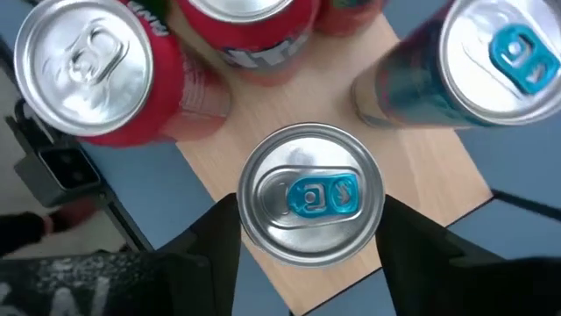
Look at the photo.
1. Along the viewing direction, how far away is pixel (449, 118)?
~108 mm
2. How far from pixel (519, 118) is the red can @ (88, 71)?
~157 mm
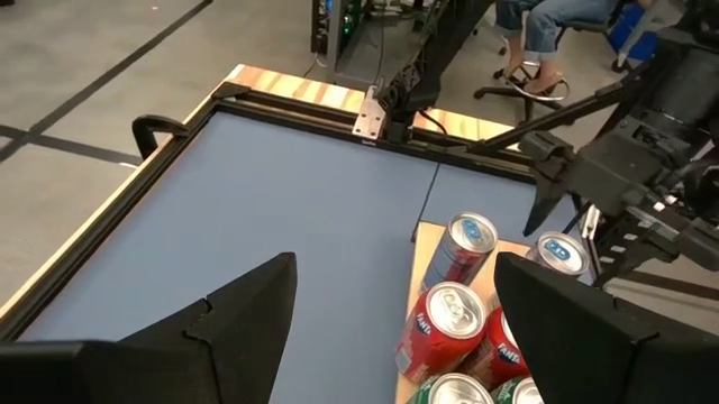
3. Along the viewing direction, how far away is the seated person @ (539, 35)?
~2082 mm
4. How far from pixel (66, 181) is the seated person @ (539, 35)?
~2504 mm
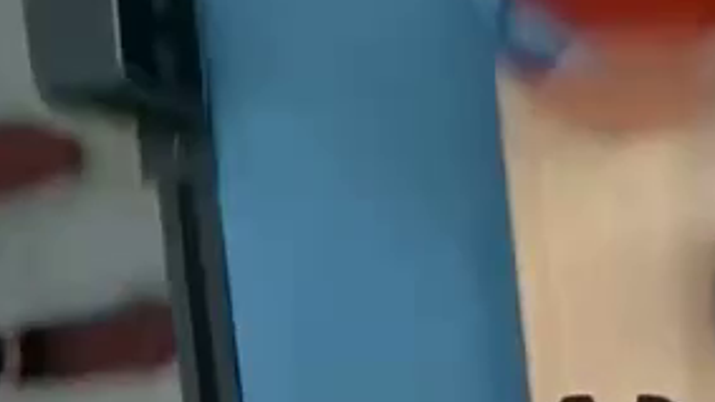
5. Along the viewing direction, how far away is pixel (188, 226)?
~284 mm
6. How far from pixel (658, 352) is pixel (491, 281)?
~67 mm
